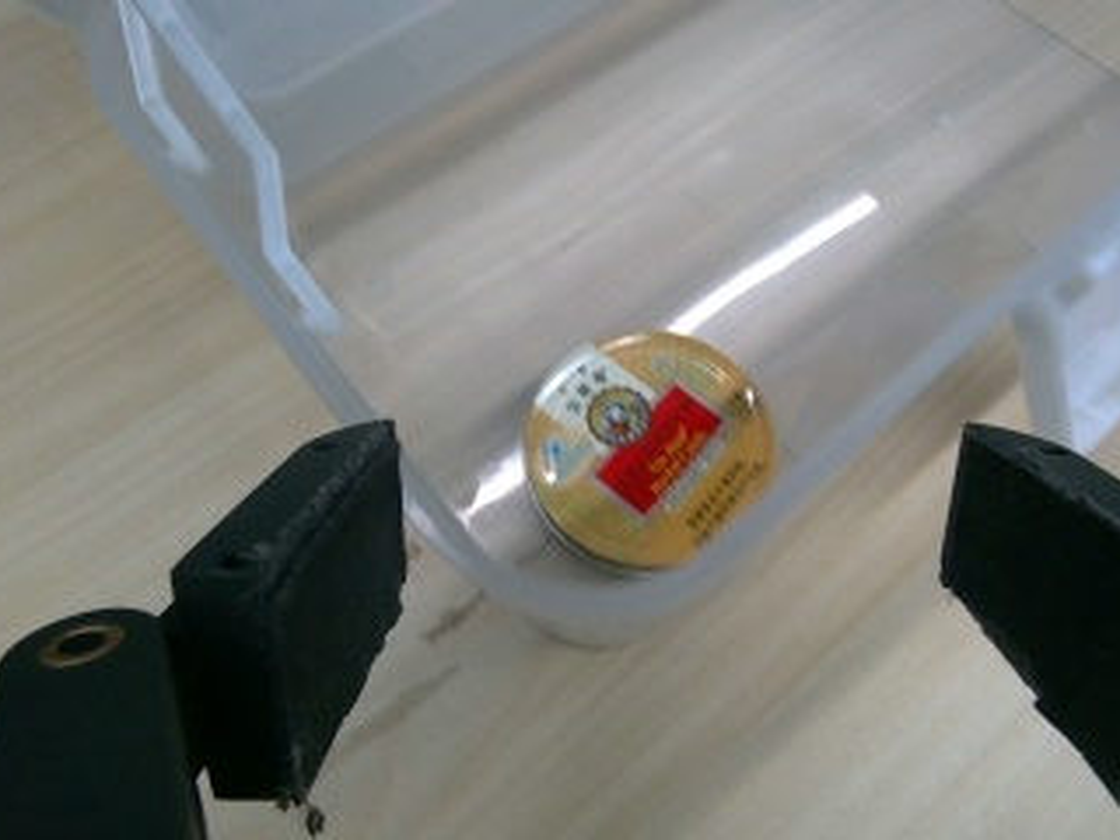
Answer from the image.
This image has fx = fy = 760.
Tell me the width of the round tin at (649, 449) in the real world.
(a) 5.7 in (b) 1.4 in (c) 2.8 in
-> (c) 2.8 in
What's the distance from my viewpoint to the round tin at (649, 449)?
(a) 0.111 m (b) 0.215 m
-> (b) 0.215 m
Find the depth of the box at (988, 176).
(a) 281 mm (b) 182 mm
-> (a) 281 mm
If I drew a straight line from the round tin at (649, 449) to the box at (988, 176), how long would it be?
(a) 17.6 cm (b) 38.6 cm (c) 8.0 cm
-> (a) 17.6 cm
